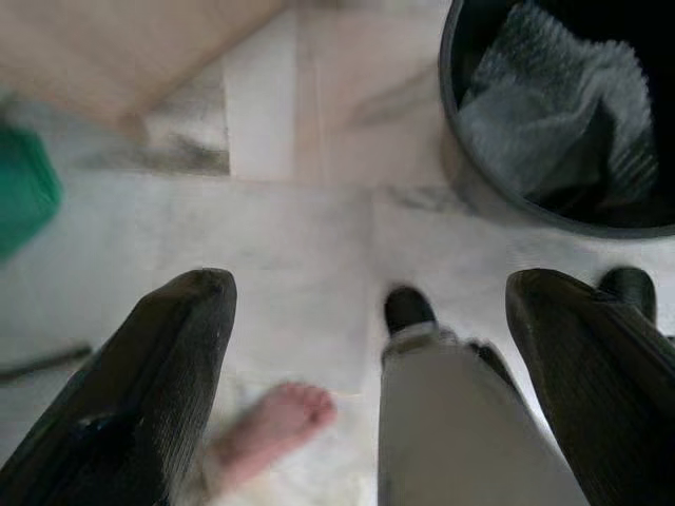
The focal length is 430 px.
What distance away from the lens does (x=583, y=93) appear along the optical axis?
0.466 m

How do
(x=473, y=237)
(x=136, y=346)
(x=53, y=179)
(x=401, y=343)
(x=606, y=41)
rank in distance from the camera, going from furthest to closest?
1. (x=53, y=179)
2. (x=473, y=237)
3. (x=606, y=41)
4. (x=401, y=343)
5. (x=136, y=346)

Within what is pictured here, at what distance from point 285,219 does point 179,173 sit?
191 mm

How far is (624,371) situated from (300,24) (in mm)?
716

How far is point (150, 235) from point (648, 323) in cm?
72.1

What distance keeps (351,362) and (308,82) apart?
429 mm

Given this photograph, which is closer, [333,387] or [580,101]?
[580,101]

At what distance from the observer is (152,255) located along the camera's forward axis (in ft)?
2.275

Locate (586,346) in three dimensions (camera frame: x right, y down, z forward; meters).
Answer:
(0.041, 0.015, 0.071)

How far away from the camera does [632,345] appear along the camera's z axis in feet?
0.214

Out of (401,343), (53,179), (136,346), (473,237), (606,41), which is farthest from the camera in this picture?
(53,179)

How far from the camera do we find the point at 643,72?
0.455 m

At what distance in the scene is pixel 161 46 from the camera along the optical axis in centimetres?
53.1

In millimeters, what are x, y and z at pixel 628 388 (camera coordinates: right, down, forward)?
(41, 19, 62)

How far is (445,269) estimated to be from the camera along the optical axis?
0.621 m

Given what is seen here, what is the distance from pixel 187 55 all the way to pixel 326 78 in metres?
0.202

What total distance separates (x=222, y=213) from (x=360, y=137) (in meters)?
0.244

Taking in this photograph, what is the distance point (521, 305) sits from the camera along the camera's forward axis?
0.095m

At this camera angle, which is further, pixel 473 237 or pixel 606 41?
pixel 473 237

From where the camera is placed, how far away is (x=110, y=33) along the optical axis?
47.0 centimetres

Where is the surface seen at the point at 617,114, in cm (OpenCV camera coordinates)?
(30.1, -15.8, 46.6)

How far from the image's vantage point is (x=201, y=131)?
0.680m

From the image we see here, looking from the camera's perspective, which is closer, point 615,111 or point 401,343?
point 401,343
